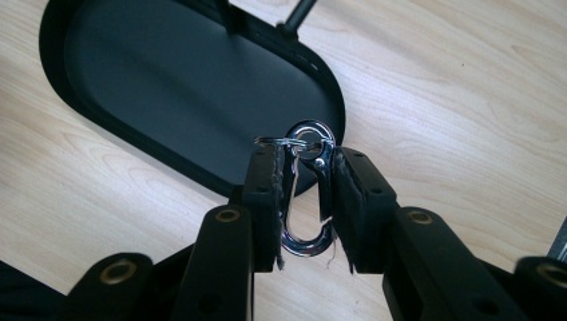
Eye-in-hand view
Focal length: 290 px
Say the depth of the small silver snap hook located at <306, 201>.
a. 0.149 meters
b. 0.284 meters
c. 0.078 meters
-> b
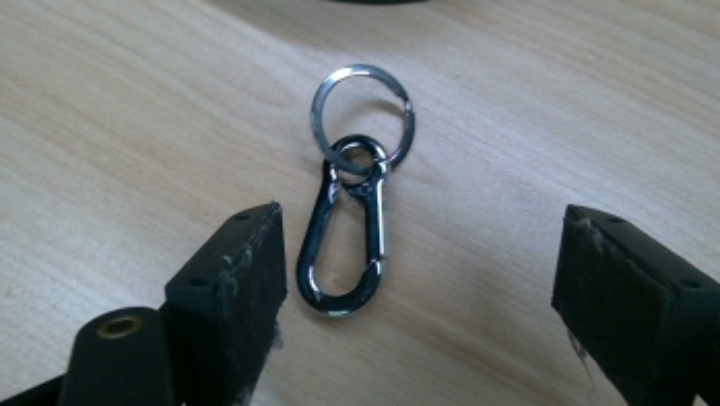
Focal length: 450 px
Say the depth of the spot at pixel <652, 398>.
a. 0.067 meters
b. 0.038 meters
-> a
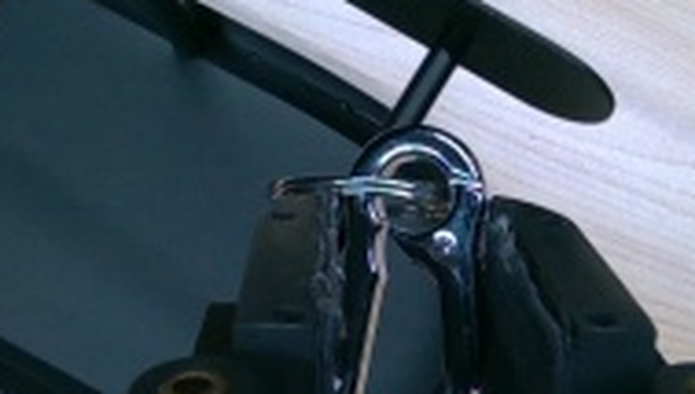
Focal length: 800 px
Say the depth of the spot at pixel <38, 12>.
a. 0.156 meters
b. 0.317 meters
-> b
